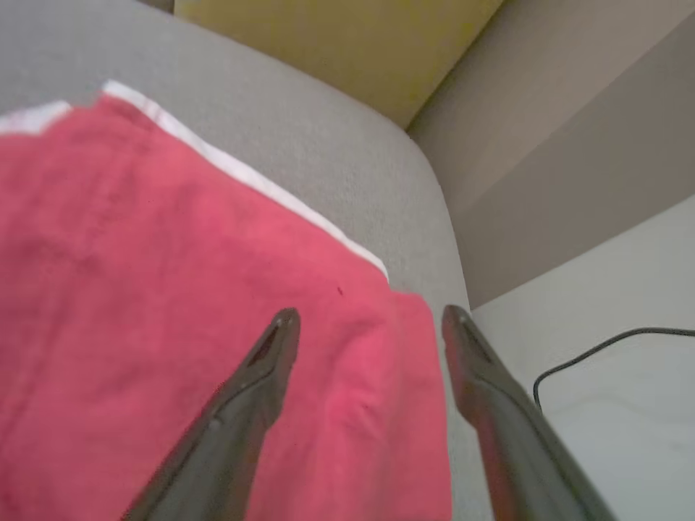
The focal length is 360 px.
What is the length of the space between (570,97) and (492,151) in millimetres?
83

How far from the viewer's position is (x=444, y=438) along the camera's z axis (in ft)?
0.618

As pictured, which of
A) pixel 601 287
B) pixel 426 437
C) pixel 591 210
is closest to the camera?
pixel 426 437

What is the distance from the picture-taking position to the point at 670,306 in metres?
0.392

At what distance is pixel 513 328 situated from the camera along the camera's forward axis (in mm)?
561

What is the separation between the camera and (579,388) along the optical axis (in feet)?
1.470

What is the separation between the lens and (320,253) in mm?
208

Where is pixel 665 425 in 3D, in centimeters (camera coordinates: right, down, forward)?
(35.6, 18.4, 35.9)

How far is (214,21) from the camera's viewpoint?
0.374 metres

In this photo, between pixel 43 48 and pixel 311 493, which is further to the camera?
pixel 43 48

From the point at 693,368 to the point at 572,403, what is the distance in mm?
147

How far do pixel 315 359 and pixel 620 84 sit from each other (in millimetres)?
319

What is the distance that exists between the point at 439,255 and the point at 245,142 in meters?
0.170

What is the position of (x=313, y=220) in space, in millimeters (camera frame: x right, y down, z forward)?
(-22, -26, 236)

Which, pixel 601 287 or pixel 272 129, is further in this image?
pixel 601 287

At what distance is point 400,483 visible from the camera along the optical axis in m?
0.163

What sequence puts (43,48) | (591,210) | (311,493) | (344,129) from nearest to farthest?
(311,493) < (43,48) < (344,129) < (591,210)

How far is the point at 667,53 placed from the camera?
259 mm

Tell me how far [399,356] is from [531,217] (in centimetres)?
32.6

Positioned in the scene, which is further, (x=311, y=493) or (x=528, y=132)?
(x=528, y=132)

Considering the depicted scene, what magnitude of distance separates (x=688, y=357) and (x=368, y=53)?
1.580ft

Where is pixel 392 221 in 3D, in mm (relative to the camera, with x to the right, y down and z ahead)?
(35, -31, 285)

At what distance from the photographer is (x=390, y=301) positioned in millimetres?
211
